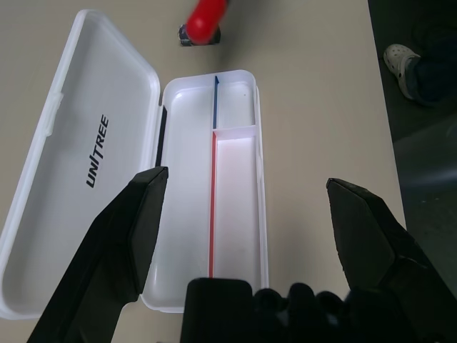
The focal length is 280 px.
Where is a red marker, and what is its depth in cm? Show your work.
Location: (202, 25)
Opposite edges: (193, 13), (218, 25)
Size in pixels = √((218 − 193)² + (25 − 13)²) = 28 px
Actual size ≈ 1.6 cm
Depth = focal length × actual size ÷ size in pixels = 280 × 1.6 ÷ 28 = 16.0 cm
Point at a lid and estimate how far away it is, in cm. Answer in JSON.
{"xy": [101, 110], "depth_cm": 19.7}
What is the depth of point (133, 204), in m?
0.090
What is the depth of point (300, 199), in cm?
20.7
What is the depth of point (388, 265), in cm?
7.6
